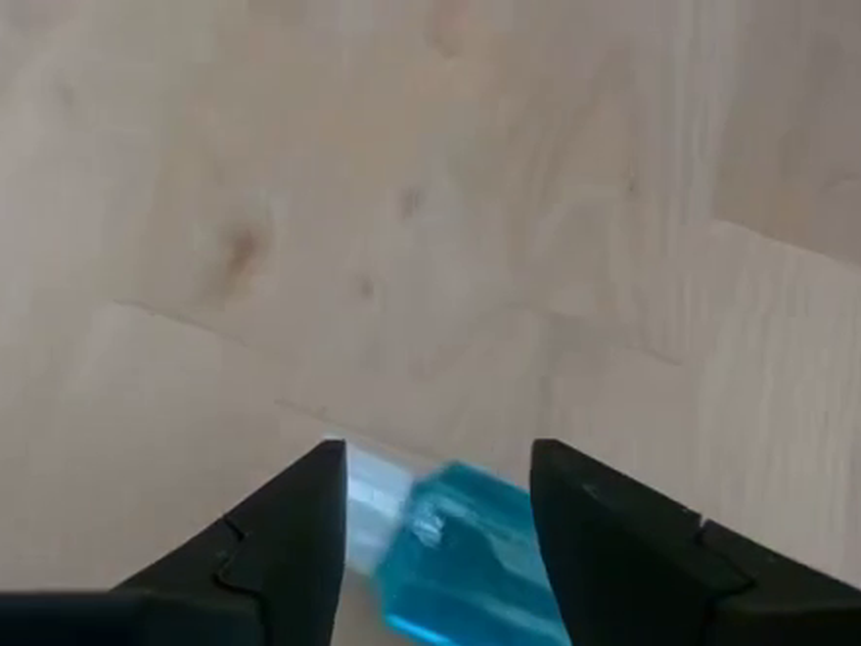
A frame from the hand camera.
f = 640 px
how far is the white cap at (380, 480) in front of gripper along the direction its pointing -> 2.3 cm
